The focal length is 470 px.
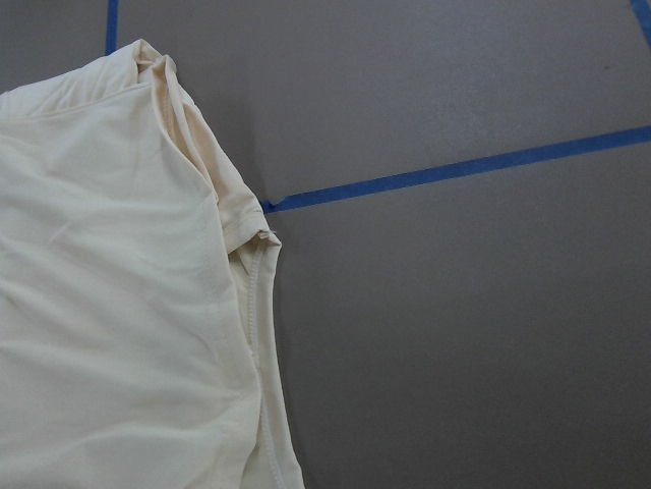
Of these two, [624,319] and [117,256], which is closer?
[624,319]

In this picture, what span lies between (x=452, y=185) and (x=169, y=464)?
23.8cm

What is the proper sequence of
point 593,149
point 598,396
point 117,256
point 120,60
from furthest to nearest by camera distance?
point 120,60, point 117,256, point 593,149, point 598,396

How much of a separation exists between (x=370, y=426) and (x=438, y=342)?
0.203ft

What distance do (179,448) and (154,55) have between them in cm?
30.2

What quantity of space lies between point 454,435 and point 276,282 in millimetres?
140

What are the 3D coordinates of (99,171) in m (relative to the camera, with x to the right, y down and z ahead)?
(-0.168, -0.052, 0.346)

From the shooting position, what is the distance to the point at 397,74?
0.34 meters

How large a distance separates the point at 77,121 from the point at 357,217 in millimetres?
230

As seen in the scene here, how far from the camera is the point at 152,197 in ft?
1.10

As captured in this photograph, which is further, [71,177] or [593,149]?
[71,177]

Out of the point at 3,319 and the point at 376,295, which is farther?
the point at 3,319

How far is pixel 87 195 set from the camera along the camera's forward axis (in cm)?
34.0

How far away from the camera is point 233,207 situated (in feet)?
1.05

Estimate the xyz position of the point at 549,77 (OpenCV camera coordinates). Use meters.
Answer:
(0.149, -0.110, 0.313)

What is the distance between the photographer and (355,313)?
29.1 centimetres

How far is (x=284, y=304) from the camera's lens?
302 mm

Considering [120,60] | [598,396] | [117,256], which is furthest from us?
[120,60]

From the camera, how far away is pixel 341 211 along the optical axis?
1.029 ft

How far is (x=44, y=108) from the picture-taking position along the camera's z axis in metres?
0.37

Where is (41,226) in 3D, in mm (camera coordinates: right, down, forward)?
(-204, -12, 335)

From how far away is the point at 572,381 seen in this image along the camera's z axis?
0.26 meters

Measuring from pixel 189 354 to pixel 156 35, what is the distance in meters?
0.27
